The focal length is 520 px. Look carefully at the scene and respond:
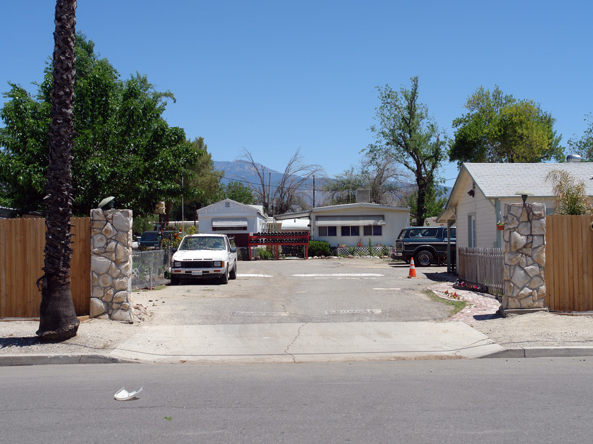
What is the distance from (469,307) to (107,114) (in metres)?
14.9

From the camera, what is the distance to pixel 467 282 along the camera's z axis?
15.0 metres

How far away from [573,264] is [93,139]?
15.6 metres

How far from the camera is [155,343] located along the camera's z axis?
28.4 feet

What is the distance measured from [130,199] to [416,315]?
12.5 m

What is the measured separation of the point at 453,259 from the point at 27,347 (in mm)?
17398

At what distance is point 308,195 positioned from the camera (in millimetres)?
59641

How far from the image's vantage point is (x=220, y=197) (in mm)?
61566

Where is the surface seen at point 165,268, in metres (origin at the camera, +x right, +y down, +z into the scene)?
(-4.30, 1.54, 17.36)

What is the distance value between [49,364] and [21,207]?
14067 millimetres

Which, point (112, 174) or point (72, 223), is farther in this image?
point (112, 174)

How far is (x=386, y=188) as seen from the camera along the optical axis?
5532cm

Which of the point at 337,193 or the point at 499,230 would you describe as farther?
the point at 337,193

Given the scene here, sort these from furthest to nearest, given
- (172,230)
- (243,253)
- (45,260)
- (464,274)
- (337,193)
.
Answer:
(337,193), (243,253), (172,230), (464,274), (45,260)

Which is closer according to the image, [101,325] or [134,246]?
[101,325]

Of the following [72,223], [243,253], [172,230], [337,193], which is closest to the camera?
[72,223]

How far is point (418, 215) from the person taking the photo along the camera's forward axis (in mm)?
40442

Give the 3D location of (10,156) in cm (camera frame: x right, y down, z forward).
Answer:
(-1010, -232, 1871)

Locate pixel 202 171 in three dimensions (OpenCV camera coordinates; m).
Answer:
(-8.96, -4.89, 50.47)

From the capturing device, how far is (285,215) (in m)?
40.6

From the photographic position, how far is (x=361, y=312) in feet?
36.5

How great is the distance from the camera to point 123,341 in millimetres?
8550

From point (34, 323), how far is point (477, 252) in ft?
35.0
